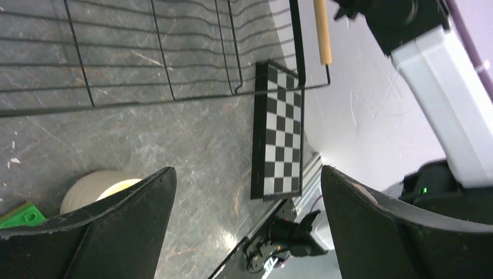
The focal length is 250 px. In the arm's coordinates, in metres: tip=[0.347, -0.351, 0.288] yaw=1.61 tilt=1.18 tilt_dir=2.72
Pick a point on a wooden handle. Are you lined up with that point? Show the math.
Wooden handle: pixel (322, 49)
Going straight down, the gripper lands at: (96, 168)
Gap right in the image: about 0.270 m
Gap up in the image: about 0.194 m
Image right, in the arm's axes = (cos(yaw), sin(yaw)) = (cos(1.61), sin(1.61)) = (-0.039, 0.999)
Image up, in the arm's axes = (-sin(yaw), cos(yaw)) = (-0.999, -0.039)
Move = gap right * image right + gap up * image up = 0.270 * (-0.039, 0.999) + 0.194 * (-0.999, -0.039) = (-0.204, 0.262) m
New position = tip + move = (0.347, -0.351) + (-0.204, 0.262) = (0.143, -0.089) m
Distance to move = sqrt((-0.204)^2 + 0.262^2) = 0.332 m
Lined up (within 0.02 m)? 0.332 >= 0.02, so no
